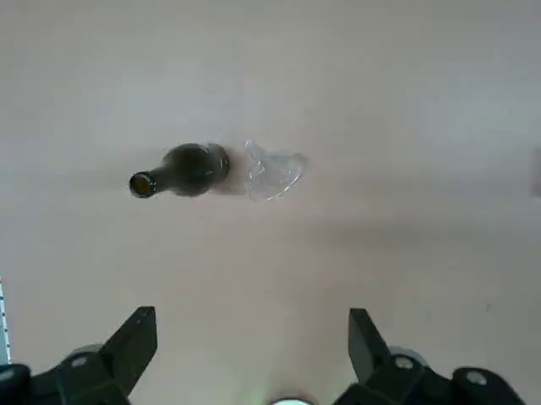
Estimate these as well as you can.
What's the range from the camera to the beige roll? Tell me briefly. No beige roll in view, so I can't say.
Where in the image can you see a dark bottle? <181, 171>
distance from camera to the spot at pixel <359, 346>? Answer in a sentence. From the viewpoint of this photo, the spot at pixel <359, 346> is 11.7 cm away.
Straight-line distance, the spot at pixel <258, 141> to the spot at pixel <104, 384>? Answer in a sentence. Measured point to point, the spot at pixel <258, 141> and the spot at pixel <104, 384> are 56.6 cm apart.
